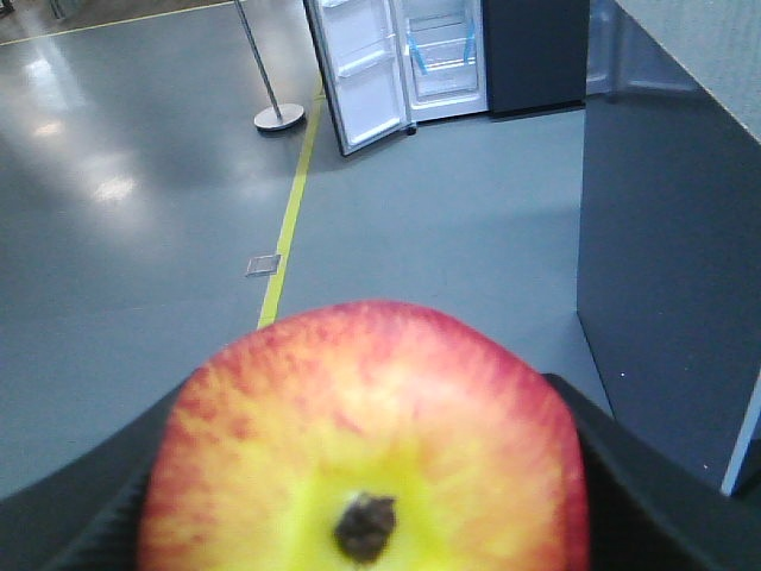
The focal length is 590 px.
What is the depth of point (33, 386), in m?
1.86
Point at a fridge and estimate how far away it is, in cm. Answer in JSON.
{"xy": [402, 66], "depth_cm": 251.3}
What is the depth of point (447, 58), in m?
2.61
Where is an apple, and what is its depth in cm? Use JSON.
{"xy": [360, 434], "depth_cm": 8.0}
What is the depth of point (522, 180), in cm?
224.1
